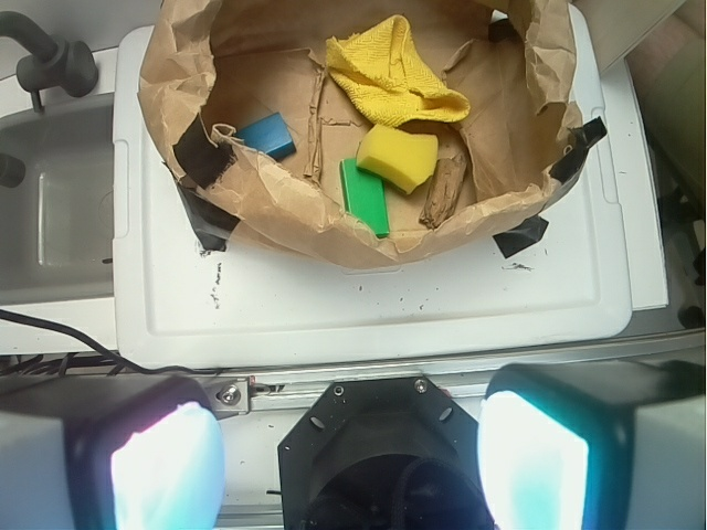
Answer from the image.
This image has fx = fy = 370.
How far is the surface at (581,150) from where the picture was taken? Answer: ~157 millimeters
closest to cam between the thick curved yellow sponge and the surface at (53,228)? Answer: the thick curved yellow sponge
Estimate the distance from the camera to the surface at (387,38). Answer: ~263 millimeters
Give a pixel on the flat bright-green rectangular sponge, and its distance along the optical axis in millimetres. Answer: (365,195), 268 millimeters
